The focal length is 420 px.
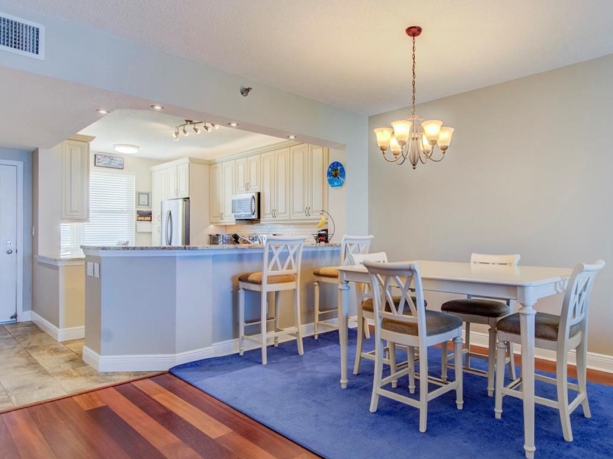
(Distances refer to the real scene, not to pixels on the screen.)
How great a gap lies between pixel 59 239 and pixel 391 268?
4770 millimetres

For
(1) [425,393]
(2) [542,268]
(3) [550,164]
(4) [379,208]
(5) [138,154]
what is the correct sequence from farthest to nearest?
(5) [138,154]
(4) [379,208]
(3) [550,164]
(2) [542,268]
(1) [425,393]

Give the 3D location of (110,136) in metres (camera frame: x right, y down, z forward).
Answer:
(-2.60, -1.28, 6.11)

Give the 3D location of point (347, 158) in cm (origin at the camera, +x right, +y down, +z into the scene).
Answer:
(50, -83, 482)

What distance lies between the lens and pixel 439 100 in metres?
4.22

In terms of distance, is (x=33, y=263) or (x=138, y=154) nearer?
(x=33, y=263)

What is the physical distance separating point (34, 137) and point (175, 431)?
3808 mm

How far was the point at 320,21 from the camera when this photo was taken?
2748 mm

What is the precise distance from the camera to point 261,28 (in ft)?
9.54

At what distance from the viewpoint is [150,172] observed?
802 centimetres

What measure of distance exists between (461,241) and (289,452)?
2651 mm

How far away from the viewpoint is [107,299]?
3.55m

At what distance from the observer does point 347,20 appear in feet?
8.90

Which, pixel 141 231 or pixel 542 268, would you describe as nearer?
pixel 542 268

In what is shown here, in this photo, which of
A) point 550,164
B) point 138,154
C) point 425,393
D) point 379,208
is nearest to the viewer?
point 425,393

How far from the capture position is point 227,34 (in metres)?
3.04

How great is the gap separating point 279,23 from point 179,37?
2.57ft

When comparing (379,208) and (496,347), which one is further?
(379,208)

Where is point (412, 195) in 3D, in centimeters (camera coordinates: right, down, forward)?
(119, -38, 451)

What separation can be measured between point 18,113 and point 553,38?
435cm

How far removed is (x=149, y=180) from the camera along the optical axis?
8025 millimetres

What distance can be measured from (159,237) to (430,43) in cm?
616

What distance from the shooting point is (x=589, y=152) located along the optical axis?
3.10 metres
